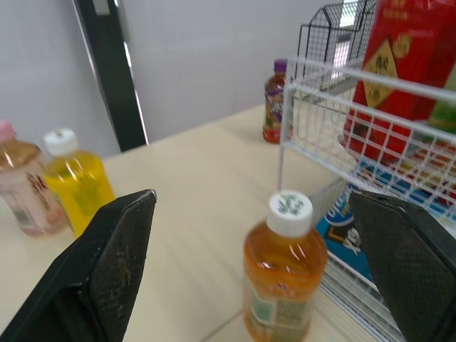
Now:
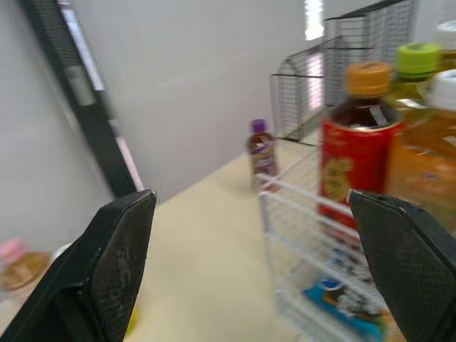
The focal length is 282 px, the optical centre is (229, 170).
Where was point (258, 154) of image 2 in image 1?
[277, 96]
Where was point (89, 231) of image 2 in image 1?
on the gripper
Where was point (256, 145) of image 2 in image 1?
[277, 86]
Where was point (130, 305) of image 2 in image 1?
on the gripper
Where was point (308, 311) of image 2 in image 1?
hidden
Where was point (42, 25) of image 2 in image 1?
out of view
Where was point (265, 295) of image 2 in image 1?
hidden
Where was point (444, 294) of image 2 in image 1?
on the gripper
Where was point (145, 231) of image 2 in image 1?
on the gripper
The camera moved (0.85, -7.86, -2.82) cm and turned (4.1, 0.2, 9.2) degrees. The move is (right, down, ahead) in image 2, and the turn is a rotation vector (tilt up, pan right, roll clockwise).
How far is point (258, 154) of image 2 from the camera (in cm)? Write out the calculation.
Same point in image 1: (277, 96)
Lens distortion: small
With the camera's turn undone = (277, 96) rotated by (-4.1, -0.2, -9.2) degrees = (265, 111)
Parallax in y = 111 − 154 = -43 px
Pixels from centre = 111 − 170 = -59 px
Depth = (focal length × move down − pixels from centre × move ahead) / parallax = (282 × (-7.86) − (-59) × (-2.82)) / (-43) = (-2216.52 − 166.38) / (-43) = -2382.9 / (-43) = 55.4 cm
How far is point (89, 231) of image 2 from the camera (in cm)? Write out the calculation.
Same point in image 1: it moves with the camera, so can't triangulate
Depth by eye ≈ 6.8 cm
